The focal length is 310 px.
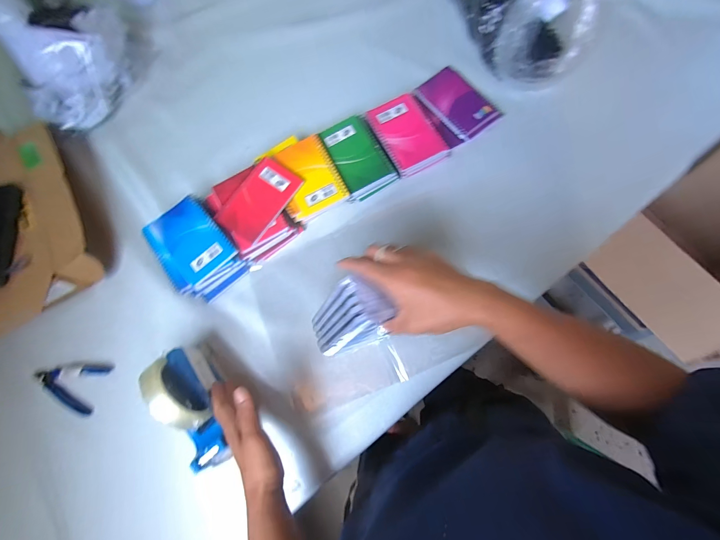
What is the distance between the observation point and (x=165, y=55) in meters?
0.649

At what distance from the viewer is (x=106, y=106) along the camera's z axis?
59.2cm

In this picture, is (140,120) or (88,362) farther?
(140,120)

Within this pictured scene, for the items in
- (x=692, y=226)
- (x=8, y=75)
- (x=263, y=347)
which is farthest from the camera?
(x=692, y=226)

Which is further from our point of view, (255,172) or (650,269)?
(650,269)

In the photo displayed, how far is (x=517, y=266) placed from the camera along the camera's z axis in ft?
1.558

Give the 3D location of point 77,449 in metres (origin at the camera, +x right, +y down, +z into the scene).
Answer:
(-0.414, 0.264, 0.460)

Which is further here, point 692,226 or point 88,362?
point 692,226

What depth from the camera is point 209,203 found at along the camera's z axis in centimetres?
50.2

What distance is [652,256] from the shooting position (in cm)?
64.5

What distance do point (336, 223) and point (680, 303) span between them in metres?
0.708

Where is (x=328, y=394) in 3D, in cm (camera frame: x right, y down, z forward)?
(-4.6, 18.4, 46.2)

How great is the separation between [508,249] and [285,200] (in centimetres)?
35.7

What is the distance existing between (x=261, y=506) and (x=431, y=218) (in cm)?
45.5

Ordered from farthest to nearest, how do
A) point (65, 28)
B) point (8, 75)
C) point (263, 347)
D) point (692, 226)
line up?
point (692, 226)
point (8, 75)
point (65, 28)
point (263, 347)

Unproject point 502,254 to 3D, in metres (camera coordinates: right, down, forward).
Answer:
(0.223, -0.024, 0.487)

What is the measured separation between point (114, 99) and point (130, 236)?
300 mm

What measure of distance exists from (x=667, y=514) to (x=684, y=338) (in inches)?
27.52

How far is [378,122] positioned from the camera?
1.763 feet

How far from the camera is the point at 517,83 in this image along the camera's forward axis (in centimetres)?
53.1

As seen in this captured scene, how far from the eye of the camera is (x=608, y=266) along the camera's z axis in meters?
0.746

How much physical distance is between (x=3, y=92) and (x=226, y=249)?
2.072 feet

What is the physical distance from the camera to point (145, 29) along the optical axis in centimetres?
65.2
